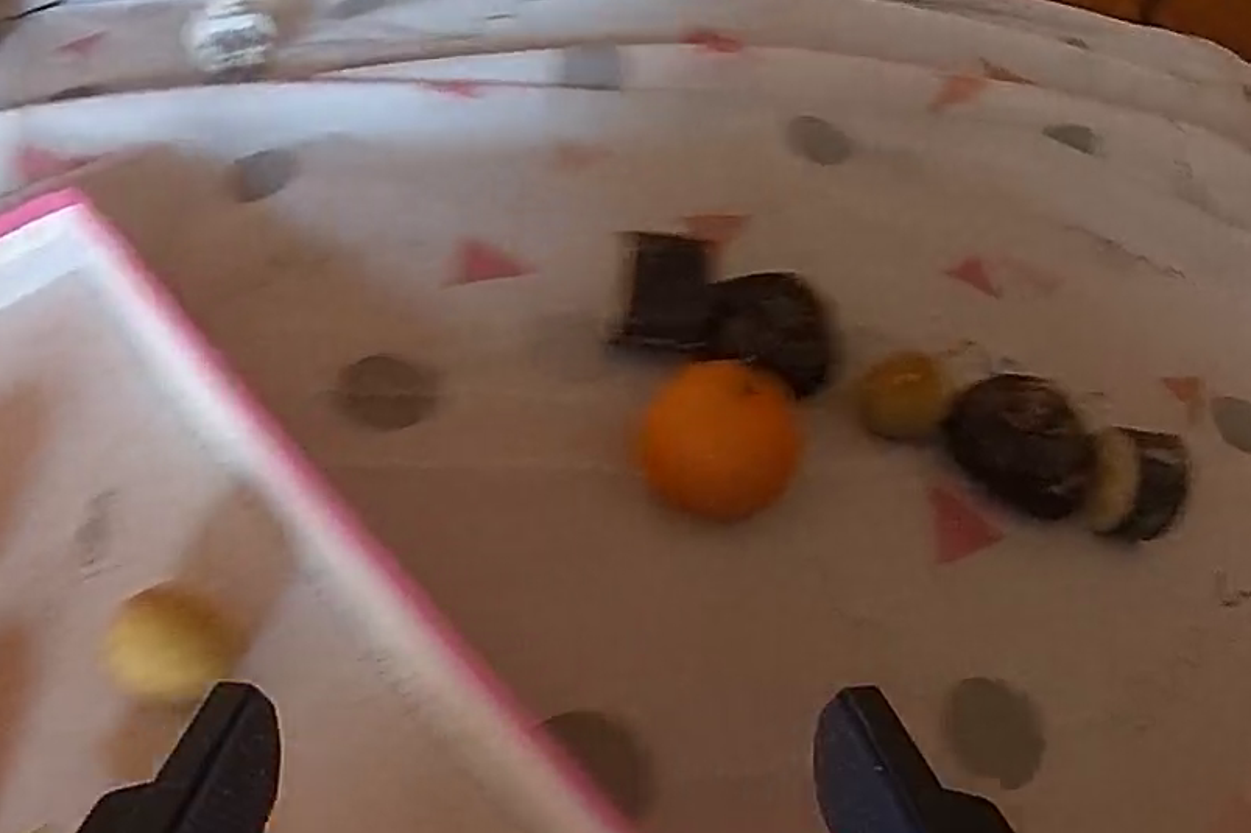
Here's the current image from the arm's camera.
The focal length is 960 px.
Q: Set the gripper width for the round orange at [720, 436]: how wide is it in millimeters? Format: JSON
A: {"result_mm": 41}
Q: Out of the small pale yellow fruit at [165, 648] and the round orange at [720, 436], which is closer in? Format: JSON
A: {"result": "small pale yellow fruit"}
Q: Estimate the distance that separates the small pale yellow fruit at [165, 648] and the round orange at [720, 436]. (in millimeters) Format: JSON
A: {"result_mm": 134}
